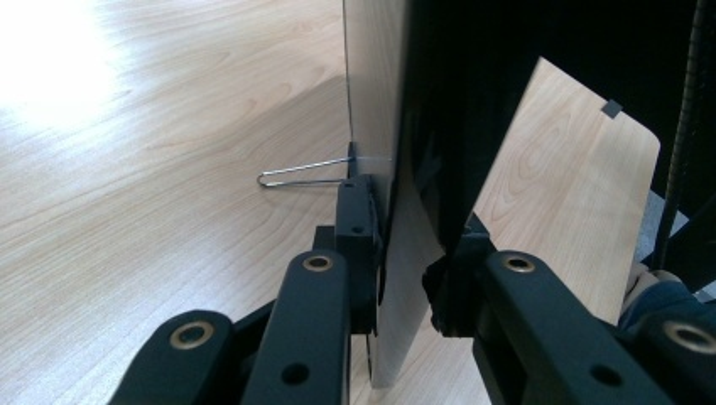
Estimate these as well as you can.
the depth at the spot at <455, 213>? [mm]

Approx. 65 mm.

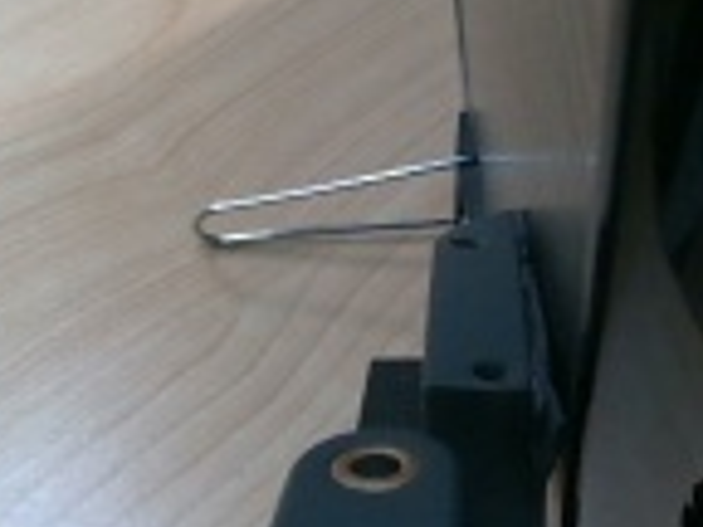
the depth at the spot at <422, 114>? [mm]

Approx. 320 mm.

